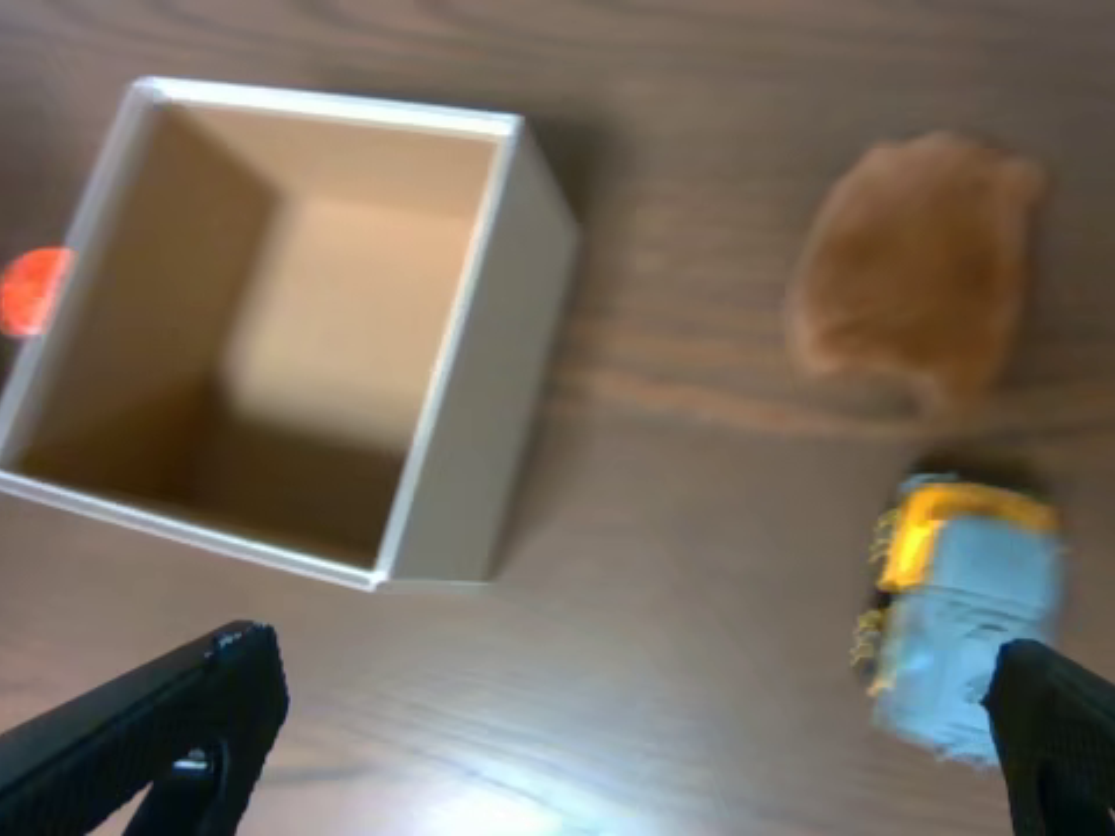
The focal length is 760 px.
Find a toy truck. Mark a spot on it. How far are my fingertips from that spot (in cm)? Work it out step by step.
Where the fingertips would meet: pixel (628, 691), depth ≈ 9.5 cm
Toy truck: pixel (960, 614), depth ≈ 25.8 cm
Forward = object depth - fingertip depth = 25.8 - 9.5 = 16.3 cm
Right of the fingertips ≈ 11.4 cm
Down from the fingertips ≈ 3.4 cm
Straight-line distance = √(forward² + right² + down²) = √(16.3² + 11.4² + 3.4²) = 20.2 cm
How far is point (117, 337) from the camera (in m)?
0.34
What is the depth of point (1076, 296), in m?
0.34
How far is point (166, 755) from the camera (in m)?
0.07
